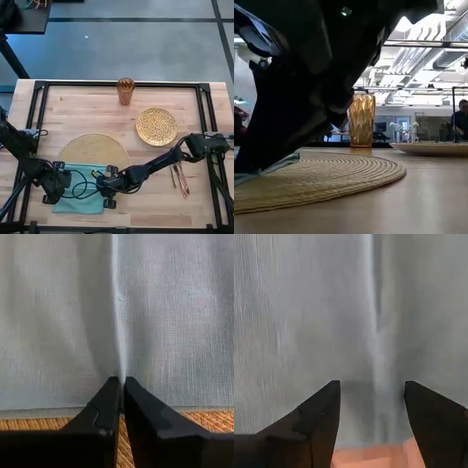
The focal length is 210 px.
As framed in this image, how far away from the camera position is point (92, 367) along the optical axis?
0.119m

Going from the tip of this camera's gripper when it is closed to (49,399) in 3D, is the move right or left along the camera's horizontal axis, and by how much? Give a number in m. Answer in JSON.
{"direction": "left", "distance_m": 0.040}

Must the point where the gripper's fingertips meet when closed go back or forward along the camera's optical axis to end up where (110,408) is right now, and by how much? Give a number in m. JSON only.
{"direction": "back", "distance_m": 0.039}

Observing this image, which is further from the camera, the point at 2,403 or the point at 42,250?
the point at 42,250

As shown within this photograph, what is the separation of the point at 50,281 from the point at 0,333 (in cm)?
4.5

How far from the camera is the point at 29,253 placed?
0.439ft

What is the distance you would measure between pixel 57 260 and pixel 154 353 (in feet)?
0.285

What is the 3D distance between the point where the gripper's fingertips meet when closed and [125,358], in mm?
18

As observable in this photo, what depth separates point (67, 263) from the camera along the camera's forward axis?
0.135 m

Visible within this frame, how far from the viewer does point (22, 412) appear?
11.4 cm

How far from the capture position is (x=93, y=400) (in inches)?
3.03

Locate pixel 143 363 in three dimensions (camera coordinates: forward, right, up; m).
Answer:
(0.120, 0.015, -0.007)

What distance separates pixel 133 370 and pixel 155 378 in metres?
0.013

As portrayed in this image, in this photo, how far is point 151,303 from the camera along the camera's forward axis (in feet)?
0.420

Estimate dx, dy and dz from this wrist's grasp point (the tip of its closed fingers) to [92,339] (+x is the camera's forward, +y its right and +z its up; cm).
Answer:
(1.4, -1.7, 2.6)

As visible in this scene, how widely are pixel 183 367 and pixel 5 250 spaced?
5.34 inches

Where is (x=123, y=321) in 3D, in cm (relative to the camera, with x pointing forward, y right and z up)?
(12.5, 0.3, 1.7)

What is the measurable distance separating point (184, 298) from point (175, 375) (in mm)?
48

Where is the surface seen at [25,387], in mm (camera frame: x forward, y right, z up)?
(116, -52, -21)

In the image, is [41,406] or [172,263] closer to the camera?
[41,406]

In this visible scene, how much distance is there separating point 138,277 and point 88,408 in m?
0.093

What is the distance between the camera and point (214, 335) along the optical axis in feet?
0.412

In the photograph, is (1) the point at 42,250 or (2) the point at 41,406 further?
(1) the point at 42,250

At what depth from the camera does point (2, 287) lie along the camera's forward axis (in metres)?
0.128

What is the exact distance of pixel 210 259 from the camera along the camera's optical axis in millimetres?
137
